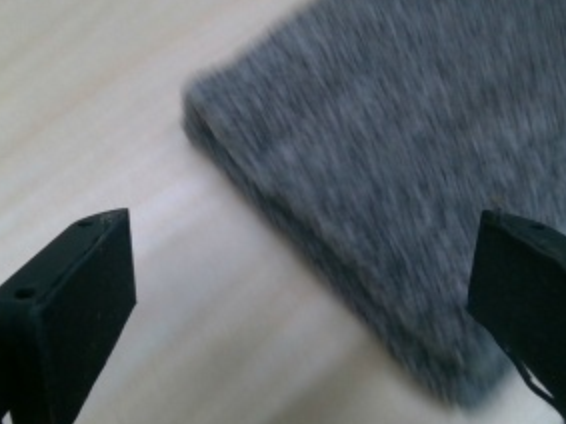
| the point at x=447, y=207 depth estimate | 148 mm |
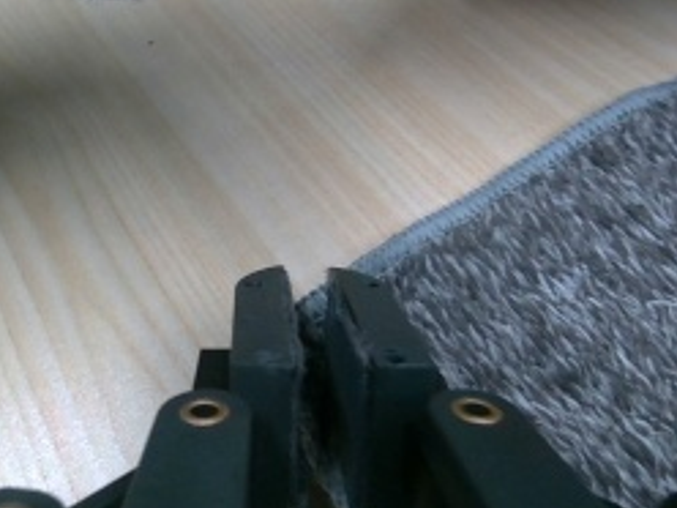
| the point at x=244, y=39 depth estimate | 161 mm |
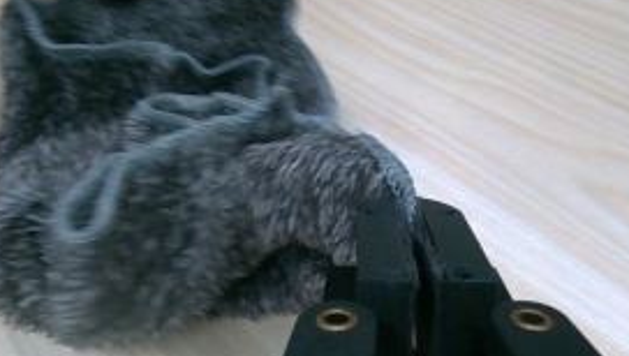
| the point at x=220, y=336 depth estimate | 186 mm |
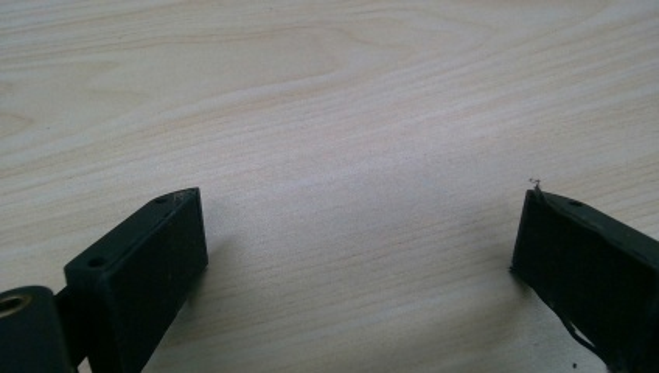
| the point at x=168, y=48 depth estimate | 144 mm |
